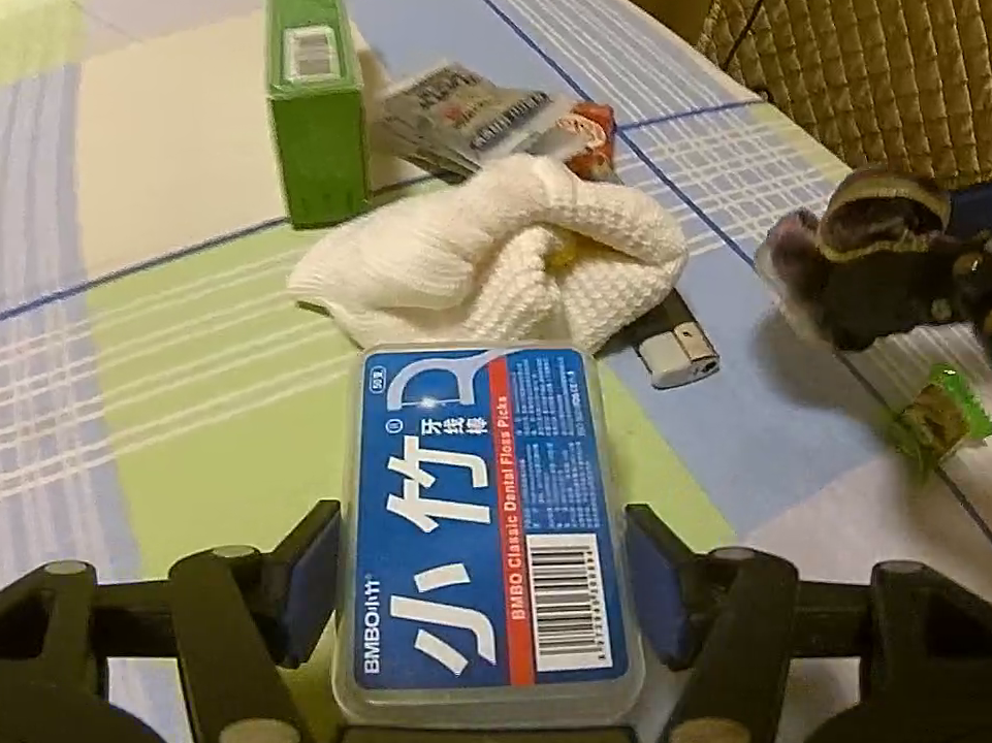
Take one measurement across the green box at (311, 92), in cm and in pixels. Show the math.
Physical span ≈ 3.0 cm
Edge pixels: (268, 98), (362, 87)
Span in pixels = √((362 − 268)² + (98 − 87)²) = 95 px
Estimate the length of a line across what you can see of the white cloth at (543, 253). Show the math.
Physical span ≈ 11.4 cm
Edge pixels: (311, 250), (686, 255)
Span in pixels = √((686 − 311)² + (255 − 250)²) = 375 px
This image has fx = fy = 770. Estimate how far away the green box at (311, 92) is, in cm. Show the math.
Depth = focal length × physical span / span in pixels = 770 × 3.0 / 95 = 24.3 cm
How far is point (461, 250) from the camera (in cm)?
20.3
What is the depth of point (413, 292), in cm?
20.7
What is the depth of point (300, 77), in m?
0.234
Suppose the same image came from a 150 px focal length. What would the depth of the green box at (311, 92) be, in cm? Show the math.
Depth = focal length × physical span / span in pixels = 150 × 3.0 / 95 = 4.7 cm
